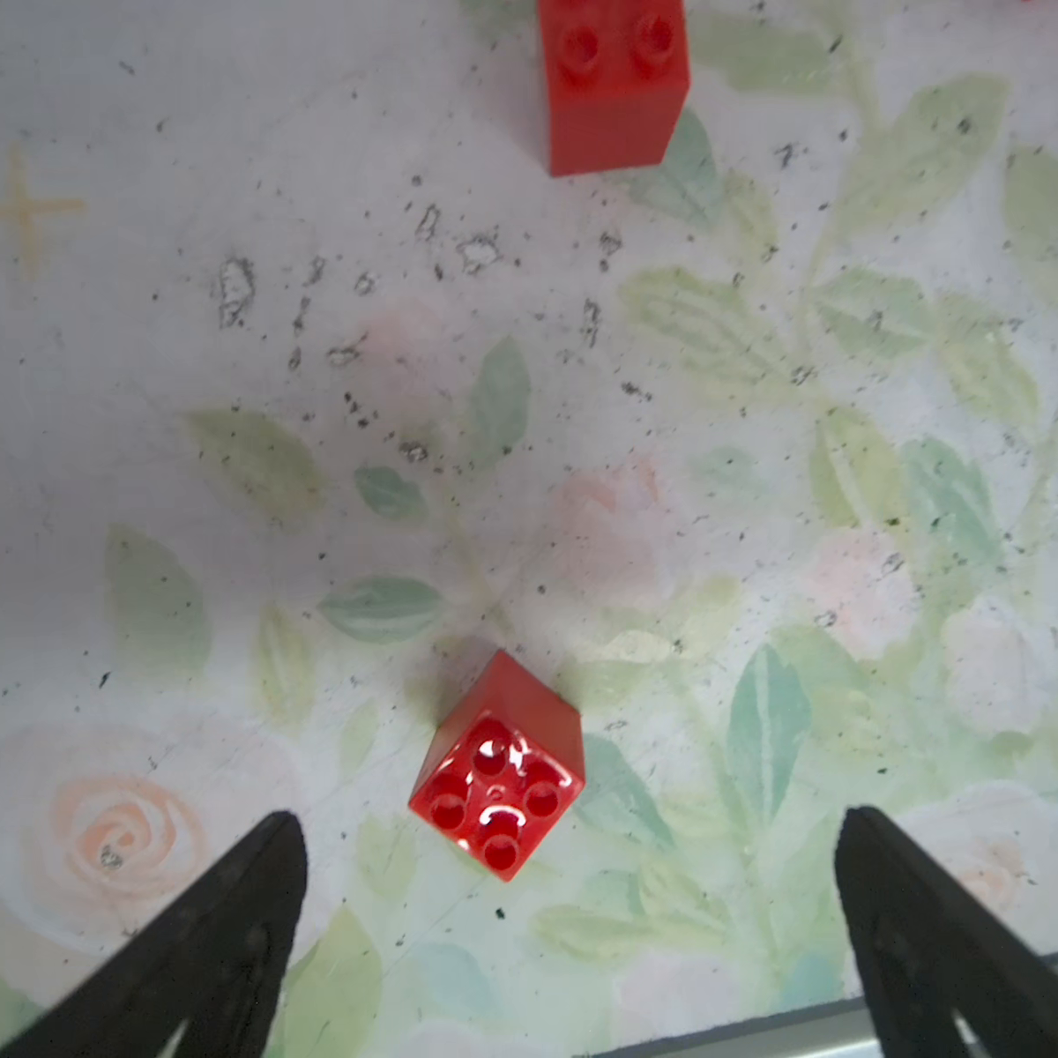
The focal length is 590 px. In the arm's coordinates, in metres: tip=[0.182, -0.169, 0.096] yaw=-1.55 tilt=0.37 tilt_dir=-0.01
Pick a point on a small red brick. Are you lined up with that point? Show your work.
Small red brick: pixel (499, 787)
Spot straight below the gripper: (577, 656)
Gap right in the image ~ -0.020 m
Gap up in the image ~ -0.018 m
Image right, in the arm's axes = (cos(yaw), sin(yaw)) = (cos(-1.55), sin(-1.55)) = (0.021, -1.000)
Image up, in the arm's axes = (-sin(yaw), cos(yaw)) = (1.000, 0.021)
Move = gap right * image right + gap up * image up = -0.020 * (0.021, -1.000) + (-0.018) * (1.000, 0.021) = (-0.018, 0.020) m
Target = tip + move = (0.182, -0.169) + (-0.018, 0.020) = (0.164, -0.149) m
Length of the move = sqrt((-0.018)**2 + 0.020**2) = 0.027 m
Lined up (within 0.02 m)? 0.027 >= 0.02, so no
